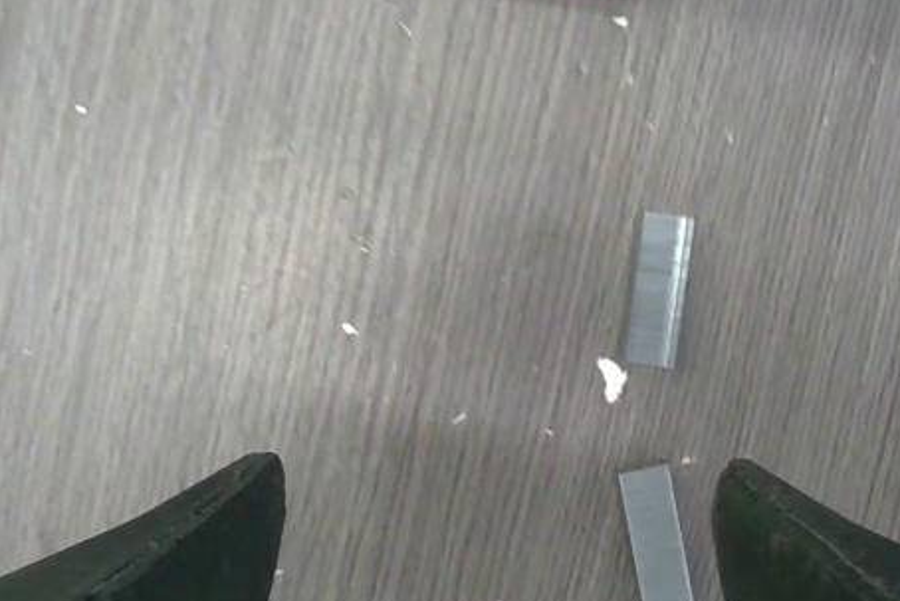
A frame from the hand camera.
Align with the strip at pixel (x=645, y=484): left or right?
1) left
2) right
2
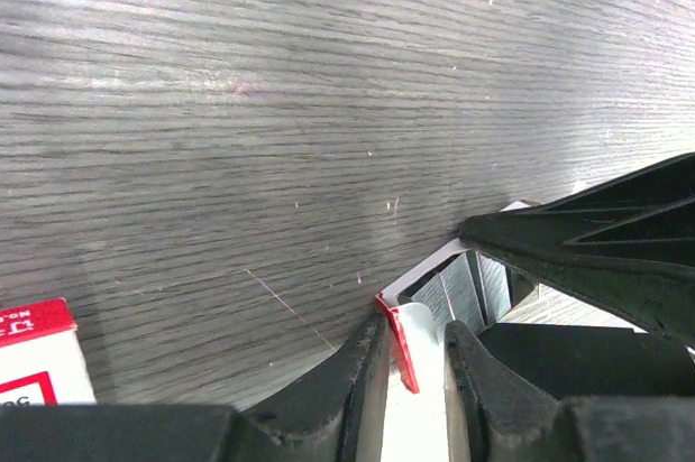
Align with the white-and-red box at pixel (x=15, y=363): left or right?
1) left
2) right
1
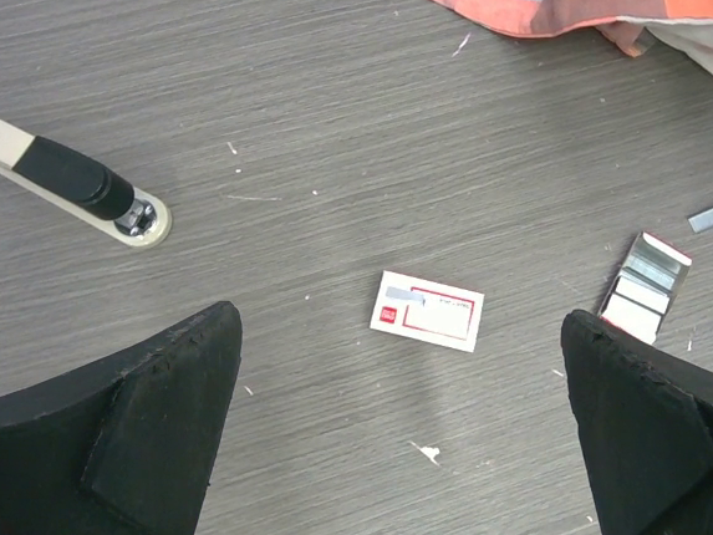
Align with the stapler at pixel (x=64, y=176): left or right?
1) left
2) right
1
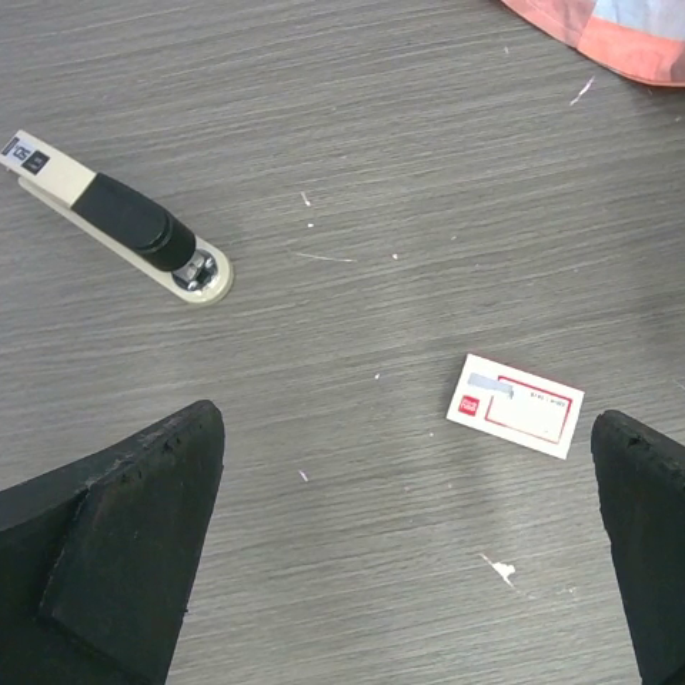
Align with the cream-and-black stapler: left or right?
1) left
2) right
1
